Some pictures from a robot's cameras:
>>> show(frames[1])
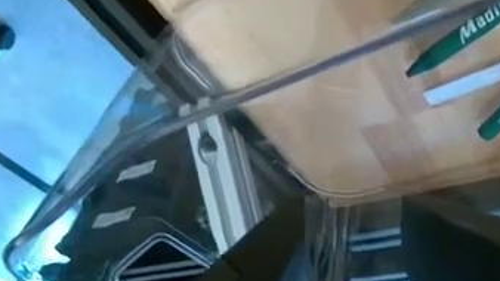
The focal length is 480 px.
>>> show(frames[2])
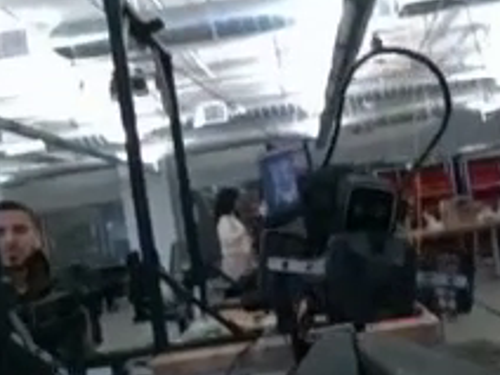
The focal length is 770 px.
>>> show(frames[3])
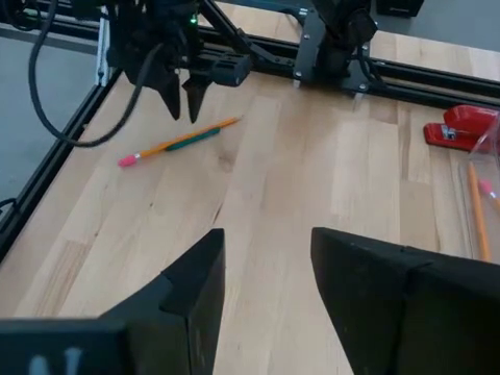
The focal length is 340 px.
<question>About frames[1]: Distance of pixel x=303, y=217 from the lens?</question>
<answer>8.7cm.</answer>
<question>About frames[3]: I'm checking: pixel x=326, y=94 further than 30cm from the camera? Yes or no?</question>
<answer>Yes.</answer>
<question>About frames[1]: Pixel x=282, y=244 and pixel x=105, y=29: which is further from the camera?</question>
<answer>Pixel x=105, y=29.</answer>
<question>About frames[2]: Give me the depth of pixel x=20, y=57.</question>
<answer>498.1cm.</answer>
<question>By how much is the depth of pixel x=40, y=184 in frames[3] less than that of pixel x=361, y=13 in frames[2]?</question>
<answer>408.3cm.</answer>
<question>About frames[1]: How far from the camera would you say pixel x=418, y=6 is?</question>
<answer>16.6cm.</answer>
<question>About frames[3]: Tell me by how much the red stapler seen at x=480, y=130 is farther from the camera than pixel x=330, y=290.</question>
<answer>40.7cm.</answer>
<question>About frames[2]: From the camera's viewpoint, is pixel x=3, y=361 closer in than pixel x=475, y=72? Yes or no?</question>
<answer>Yes.</answer>
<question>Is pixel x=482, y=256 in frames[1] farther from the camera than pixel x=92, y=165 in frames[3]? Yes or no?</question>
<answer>No.</answer>
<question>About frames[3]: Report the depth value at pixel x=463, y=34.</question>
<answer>204.4cm.</answer>
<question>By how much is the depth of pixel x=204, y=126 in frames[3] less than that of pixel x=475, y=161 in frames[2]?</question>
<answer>478.0cm.</answer>
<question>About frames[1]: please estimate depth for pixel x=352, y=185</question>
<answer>26.0cm.</answer>
